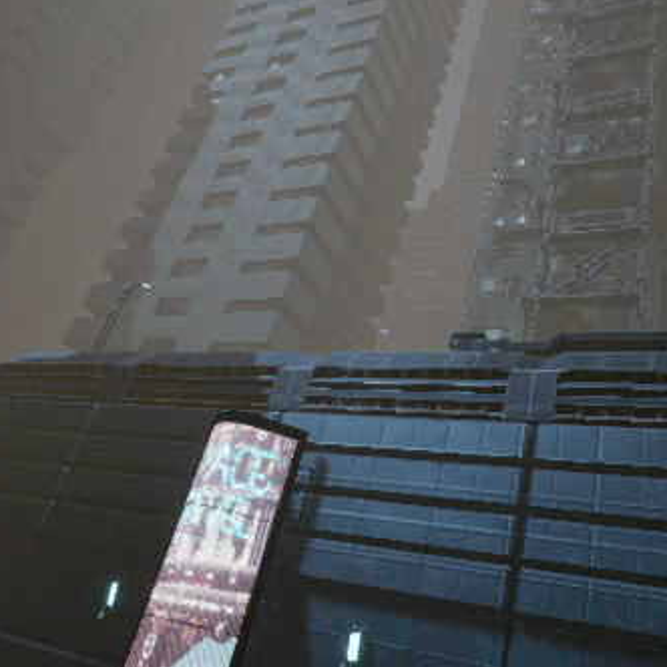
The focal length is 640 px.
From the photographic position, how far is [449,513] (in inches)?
477

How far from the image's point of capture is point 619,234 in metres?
27.8

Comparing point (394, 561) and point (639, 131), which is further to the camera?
point (639, 131)

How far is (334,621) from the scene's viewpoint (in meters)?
12.2

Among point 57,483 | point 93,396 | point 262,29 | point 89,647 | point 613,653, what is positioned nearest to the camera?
point 613,653

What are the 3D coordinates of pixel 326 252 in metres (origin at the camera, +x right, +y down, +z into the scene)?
(-0.27, -5.43, 44.17)

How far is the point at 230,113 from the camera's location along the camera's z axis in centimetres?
5294

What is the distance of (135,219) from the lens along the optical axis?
50437 millimetres

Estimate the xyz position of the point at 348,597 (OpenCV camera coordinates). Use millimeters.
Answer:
(337, 5173, 12354)

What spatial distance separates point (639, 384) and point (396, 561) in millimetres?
5899

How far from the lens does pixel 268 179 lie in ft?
150

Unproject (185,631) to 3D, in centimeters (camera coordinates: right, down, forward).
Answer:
(-303, 628, 1358)

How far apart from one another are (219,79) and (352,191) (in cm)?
1913

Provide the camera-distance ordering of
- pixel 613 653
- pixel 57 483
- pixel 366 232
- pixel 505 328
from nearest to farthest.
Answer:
1. pixel 613 653
2. pixel 57 483
3. pixel 505 328
4. pixel 366 232

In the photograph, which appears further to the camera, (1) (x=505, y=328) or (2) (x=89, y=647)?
(1) (x=505, y=328)

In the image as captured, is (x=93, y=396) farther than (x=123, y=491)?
Yes

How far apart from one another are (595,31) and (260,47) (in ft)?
94.6

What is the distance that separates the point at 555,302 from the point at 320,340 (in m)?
19.3

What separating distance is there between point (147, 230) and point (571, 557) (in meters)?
43.6

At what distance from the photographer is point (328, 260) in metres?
44.9

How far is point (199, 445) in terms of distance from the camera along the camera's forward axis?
52.4 feet

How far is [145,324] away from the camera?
4311cm

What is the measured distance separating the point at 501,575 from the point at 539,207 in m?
25.4
